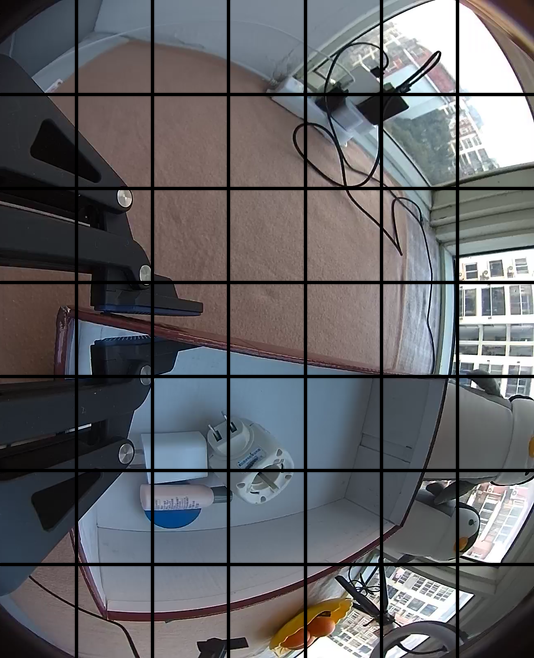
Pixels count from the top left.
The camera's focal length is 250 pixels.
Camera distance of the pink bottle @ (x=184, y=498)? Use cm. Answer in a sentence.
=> The depth of the pink bottle @ (x=184, y=498) is 14.7cm.
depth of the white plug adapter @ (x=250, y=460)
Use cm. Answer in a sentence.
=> The camera sees the white plug adapter @ (x=250, y=460) at a depth of 15.5cm.
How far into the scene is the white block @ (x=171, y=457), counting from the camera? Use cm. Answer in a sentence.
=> Along the camera's viewing axis, the white block @ (x=171, y=457) is 15.2cm out.
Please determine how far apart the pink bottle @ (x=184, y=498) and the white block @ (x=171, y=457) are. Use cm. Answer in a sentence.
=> Going straight from the pink bottle @ (x=184, y=498) to the white block @ (x=171, y=457) covers 3.5cm.
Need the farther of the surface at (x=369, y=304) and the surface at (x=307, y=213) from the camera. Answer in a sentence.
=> Of the two, the surface at (x=369, y=304) and the surface at (x=307, y=213), the farther is the surface at (x=369, y=304).
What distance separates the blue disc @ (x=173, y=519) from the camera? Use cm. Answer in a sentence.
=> The distance between the lens and the blue disc @ (x=173, y=519) is 15.3cm.
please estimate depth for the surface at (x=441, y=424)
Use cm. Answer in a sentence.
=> The estimated depth of the surface at (x=441, y=424) from the camera is 28.2cm.
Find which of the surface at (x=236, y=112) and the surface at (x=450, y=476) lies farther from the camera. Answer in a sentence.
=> Of the surface at (x=236, y=112) and the surface at (x=450, y=476), the more distant from the viewpoint is the surface at (x=450, y=476).
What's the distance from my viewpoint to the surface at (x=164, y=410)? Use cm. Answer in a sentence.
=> The surface at (x=164, y=410) sits 17.1cm from the camera.
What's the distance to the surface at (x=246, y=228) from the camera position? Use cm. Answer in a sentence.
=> The depth of the surface at (x=246, y=228) is 20.9cm.
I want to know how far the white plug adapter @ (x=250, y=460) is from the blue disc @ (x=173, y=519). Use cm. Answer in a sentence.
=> The 3D distance between the white plug adapter @ (x=250, y=460) and the blue disc @ (x=173, y=519) comes to 9.3cm.
